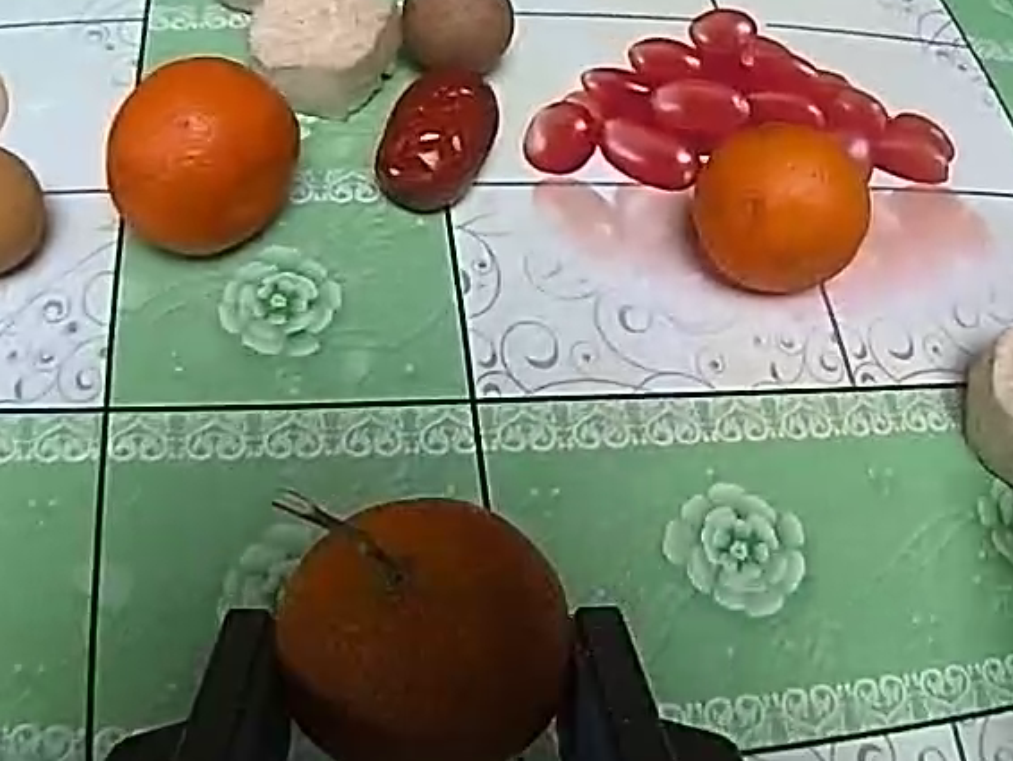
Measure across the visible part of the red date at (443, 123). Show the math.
Real size ≈ 2.7 cm
Endpoints: (402, 207), (469, 74)
Size in pixels = √((469 − 402)² + (207 − 74)²) = 149 px
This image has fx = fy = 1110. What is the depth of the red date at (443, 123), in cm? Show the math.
Distance from the camera = focal length × real size / size in pixels = 1110 × 2.7 / 149 = 20.1 cm
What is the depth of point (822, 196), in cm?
17.3
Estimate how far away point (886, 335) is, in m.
0.19
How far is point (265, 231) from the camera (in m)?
0.19
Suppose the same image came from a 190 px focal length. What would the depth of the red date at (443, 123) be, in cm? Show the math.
Distance from the camera = focal length × real size / size in pixels = 190 × 2.7 / 149 = 3.4 cm
